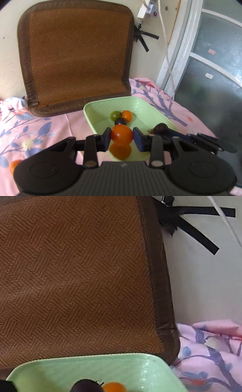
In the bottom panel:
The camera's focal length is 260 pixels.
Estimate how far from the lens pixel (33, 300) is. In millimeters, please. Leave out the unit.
422
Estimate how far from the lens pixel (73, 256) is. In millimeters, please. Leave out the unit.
426
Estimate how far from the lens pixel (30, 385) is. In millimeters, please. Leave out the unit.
281
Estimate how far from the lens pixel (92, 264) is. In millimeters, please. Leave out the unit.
430
